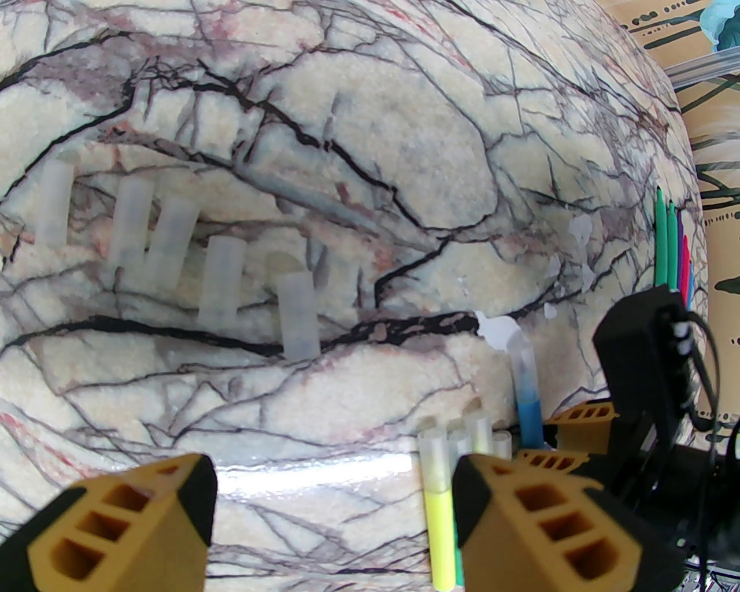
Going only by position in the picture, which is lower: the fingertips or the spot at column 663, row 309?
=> the fingertips
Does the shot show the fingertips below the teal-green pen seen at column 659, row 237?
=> yes
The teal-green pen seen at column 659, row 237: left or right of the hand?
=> right
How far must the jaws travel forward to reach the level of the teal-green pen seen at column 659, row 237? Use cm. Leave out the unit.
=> 21.0
